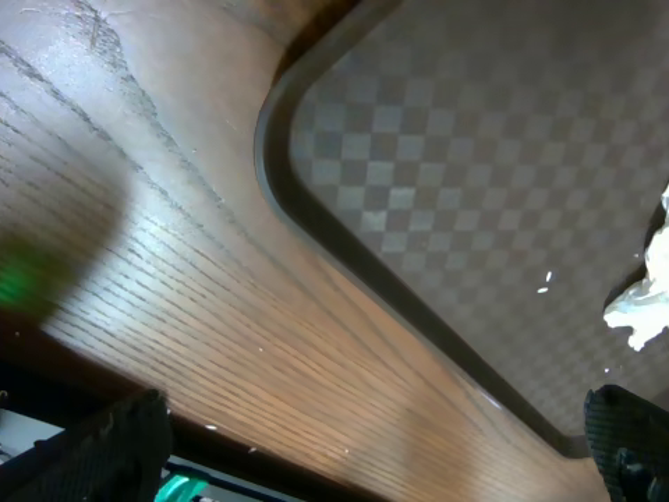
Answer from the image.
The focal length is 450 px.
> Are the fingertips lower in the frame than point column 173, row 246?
Yes.
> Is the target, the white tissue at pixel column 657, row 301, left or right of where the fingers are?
Right.
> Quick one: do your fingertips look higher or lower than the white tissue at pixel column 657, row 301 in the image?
Lower.
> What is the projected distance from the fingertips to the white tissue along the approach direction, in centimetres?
17.3 cm.
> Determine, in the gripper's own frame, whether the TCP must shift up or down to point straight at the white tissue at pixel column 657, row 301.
Down.
